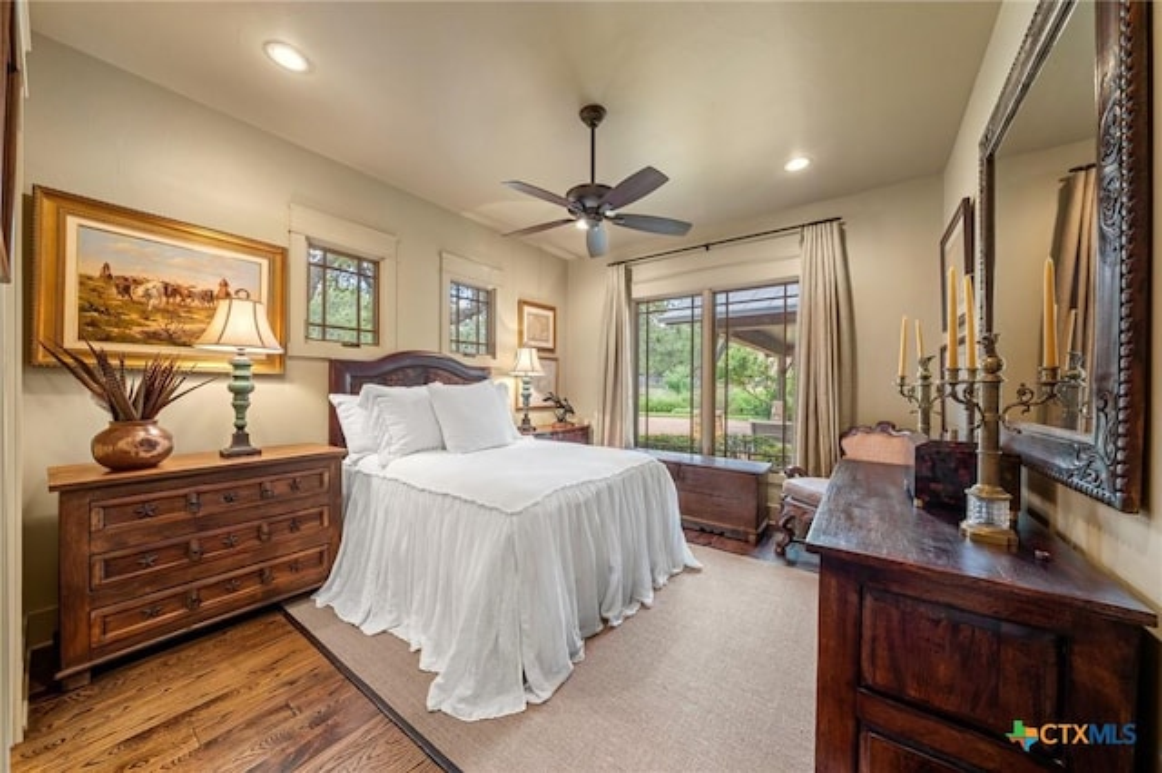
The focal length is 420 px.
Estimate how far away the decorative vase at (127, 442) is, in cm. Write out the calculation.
Edges: (90, 446), (174, 445)
True size ≈ 37.5 cm
Apparent size = √((174 - 90)² + (446 - 445)²) = 84 px
Distance = focal length · true size / apparent size = 420 · 37.5 / 84 = 187.5 cm
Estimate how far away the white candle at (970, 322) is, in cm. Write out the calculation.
Edges: (970, 275), (971, 369)
True size ≈ 25.7 cm
Apparent size = √((971 - 970)² + (369 - 275)²) = 94 px
Distance = focal length · true size / apparent size = 420 · 25.7 / 94 = 114.8 cm
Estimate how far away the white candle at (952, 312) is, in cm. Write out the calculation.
Edges: (952, 267), (952, 370)
True size ≈ 29.0 cm
Apparent size = 370 - 267 = 103 px
Distance = focal length · true size / apparent size = 420 · 29.0 / 103 = 118.3 cm
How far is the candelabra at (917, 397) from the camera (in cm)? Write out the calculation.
Edges: (916, 363), (931, 434)
True size ≈ 28.6 cm
Apparent size = √((931 - 916)² + (434 - 363)²) = 73 px
Distance = focal length · true size / apparent size = 420 · 28.6 / 73 = 164.5 cm
